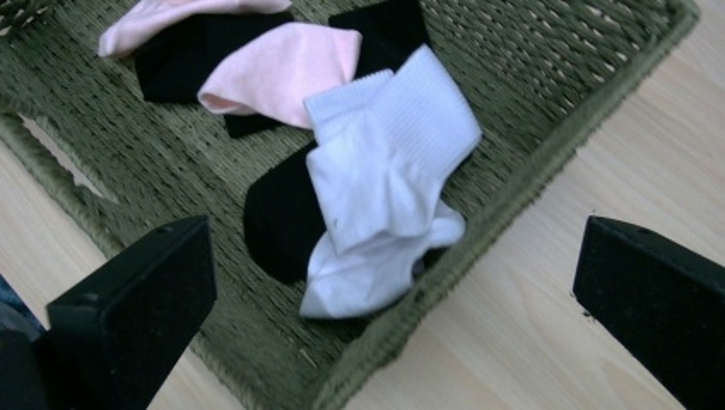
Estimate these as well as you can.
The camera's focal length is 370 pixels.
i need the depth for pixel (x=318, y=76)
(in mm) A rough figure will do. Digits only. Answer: 274
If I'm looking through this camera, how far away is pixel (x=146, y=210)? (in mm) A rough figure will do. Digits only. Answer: 237
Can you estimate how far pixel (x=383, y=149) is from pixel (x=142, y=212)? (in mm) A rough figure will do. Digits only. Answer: 158
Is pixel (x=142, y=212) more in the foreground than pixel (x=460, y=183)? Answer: Yes.
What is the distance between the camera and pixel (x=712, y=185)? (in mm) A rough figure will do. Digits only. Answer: 269
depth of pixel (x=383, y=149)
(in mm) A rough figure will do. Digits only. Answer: 257
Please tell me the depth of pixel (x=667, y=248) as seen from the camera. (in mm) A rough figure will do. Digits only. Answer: 72
